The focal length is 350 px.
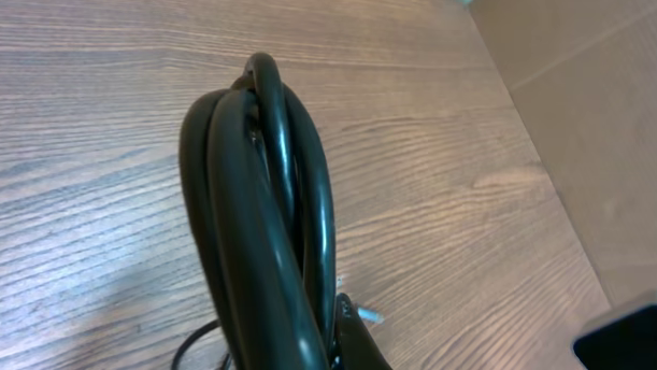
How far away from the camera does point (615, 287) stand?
0.622 meters

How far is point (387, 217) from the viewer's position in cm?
41.9

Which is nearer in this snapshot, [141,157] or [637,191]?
[141,157]

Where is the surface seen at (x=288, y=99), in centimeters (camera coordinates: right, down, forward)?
(-0.9, -2.0, 8.2)

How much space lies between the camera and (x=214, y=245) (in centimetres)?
5.6

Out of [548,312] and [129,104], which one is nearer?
[129,104]

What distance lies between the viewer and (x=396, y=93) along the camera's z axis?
1.673 feet

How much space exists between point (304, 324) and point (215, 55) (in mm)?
372

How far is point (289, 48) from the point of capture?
0.427 metres

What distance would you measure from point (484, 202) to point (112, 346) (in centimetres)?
49.6

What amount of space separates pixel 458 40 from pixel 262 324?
735 mm

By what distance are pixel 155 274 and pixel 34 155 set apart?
0.124m

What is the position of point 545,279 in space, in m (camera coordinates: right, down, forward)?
(0.345, 0.150, 0.554)

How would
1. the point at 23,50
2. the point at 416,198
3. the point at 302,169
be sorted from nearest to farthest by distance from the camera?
1. the point at 302,169
2. the point at 23,50
3. the point at 416,198

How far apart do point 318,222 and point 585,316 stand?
2.280 ft

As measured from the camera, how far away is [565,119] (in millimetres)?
638

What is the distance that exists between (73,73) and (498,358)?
55.0 centimetres

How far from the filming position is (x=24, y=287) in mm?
227

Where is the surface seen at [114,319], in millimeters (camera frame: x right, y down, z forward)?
(-153, 97, 247)

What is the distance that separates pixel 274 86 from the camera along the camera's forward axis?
0.260 feet

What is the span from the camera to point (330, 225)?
76 mm

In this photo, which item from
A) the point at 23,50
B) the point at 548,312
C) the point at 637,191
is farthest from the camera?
the point at 637,191
